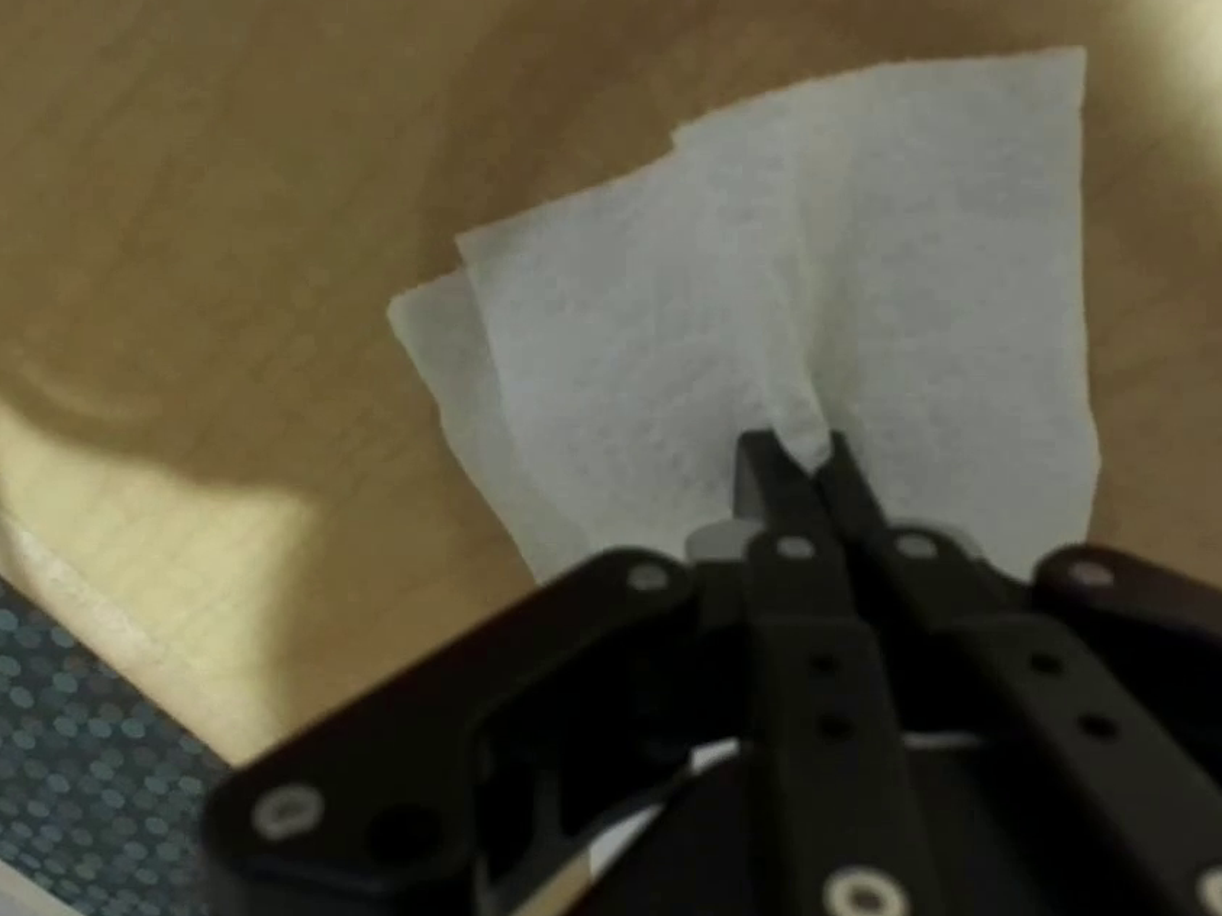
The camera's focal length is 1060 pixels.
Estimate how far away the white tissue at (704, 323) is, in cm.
17.8
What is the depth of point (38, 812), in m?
0.668
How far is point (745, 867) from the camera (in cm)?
8.2
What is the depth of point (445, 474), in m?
0.200
